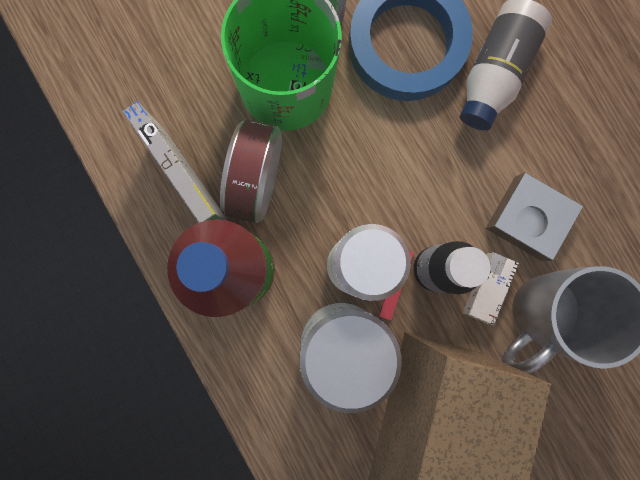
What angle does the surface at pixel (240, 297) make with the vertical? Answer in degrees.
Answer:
31
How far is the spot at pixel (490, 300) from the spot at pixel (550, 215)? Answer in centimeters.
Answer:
9.3
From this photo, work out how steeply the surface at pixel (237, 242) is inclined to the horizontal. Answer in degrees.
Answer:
59
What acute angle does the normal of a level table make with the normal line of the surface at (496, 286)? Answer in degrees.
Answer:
0
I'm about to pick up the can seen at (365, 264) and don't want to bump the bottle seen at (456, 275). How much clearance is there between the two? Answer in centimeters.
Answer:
2.8
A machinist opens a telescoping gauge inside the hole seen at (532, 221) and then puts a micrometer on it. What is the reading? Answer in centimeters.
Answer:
2.8
